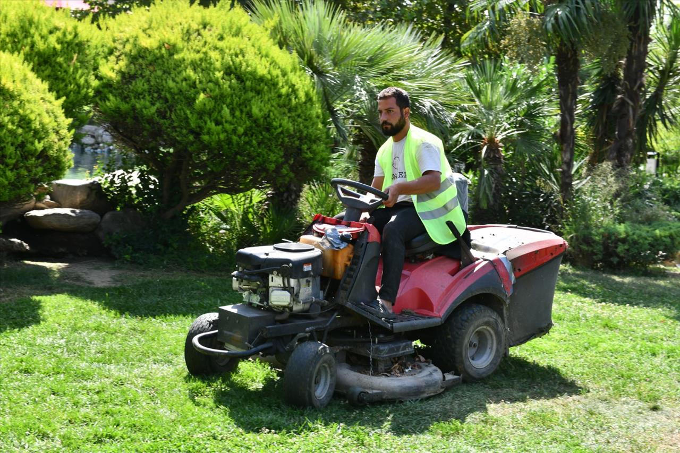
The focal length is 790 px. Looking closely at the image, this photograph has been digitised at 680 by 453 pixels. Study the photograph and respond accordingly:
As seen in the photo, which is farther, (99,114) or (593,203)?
(593,203)

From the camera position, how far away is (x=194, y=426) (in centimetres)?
455

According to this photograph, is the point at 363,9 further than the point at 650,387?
Yes

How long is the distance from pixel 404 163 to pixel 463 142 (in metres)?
6.14

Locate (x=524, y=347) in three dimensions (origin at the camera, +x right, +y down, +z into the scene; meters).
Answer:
(1.59, 1.05, 6.78)

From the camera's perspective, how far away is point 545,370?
20.0ft

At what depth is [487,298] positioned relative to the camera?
19.3 feet

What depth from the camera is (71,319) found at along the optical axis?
693cm

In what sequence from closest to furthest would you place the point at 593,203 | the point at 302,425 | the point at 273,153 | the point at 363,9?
the point at 302,425 < the point at 273,153 < the point at 593,203 < the point at 363,9

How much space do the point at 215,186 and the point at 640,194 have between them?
6900 millimetres

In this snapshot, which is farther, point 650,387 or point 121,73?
point 121,73

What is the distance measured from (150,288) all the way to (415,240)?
3.77 meters

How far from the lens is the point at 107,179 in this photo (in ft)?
33.3

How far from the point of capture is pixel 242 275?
499cm

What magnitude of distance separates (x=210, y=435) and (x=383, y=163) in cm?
232

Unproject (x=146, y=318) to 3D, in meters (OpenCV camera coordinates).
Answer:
(-1.77, 0.84, 7.19)

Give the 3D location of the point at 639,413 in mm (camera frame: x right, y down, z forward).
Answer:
(1959, 1225, 5129)

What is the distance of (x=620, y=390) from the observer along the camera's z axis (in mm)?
5609

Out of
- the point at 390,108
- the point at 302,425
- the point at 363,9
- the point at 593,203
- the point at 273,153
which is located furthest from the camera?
the point at 363,9

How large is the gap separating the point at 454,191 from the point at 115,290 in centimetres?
414

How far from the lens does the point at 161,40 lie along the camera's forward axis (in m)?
9.15

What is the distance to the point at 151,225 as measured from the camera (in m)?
9.66

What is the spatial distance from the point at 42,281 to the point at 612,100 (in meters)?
9.83
